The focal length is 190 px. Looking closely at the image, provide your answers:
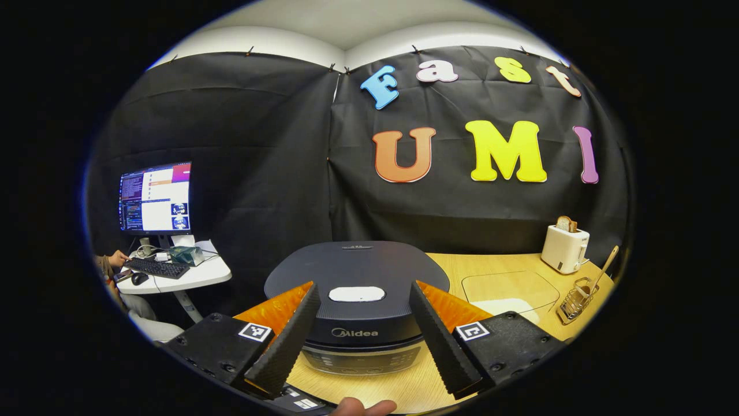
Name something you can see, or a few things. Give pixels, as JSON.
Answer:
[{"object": "wire chopstick holder", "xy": [577, 298]}, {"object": "white lid button", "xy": [357, 294]}, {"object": "monitor", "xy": [155, 199]}, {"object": "dark rice cooker", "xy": [357, 271]}, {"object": "wooden spoon", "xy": [603, 268]}]

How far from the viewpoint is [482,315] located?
7.7cm

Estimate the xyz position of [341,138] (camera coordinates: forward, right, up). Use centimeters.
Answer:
(96.3, -14.9, 45.6)

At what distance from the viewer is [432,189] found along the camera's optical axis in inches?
28.37

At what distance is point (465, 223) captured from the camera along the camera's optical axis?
26.01 inches

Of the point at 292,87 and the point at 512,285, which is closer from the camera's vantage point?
the point at 512,285

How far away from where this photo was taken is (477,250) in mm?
670

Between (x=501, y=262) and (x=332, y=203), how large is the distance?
2.862ft

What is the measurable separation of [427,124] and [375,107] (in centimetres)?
34.2

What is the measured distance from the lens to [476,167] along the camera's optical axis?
61.4 centimetres

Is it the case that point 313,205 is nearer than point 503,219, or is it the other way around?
point 503,219

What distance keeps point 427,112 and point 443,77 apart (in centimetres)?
27.0

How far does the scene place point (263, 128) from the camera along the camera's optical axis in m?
0.740

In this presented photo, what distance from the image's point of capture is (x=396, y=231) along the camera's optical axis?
819 mm

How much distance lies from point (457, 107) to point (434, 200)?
1.612 feet

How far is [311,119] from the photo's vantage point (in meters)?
0.923

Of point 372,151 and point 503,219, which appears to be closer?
point 503,219

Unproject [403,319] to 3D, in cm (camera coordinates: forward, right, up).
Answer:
(12.6, 3.0, -10.3)
